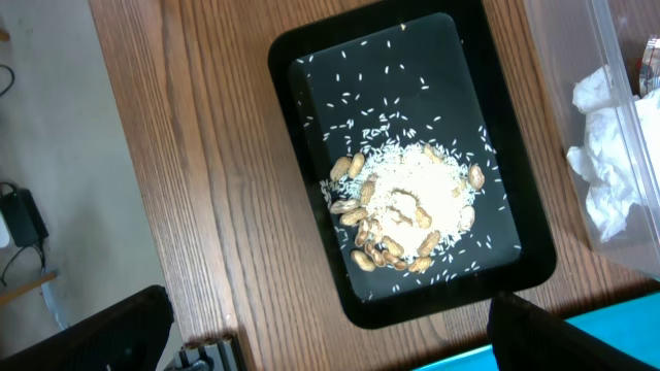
Input: Relative to the TCP, is the black tray near <466, 97> off to the right? Answer yes or no.
Output: Yes
Input: how much further forward from the fingertips to the black tray near <466, 97>
Output: Approx. 251 mm
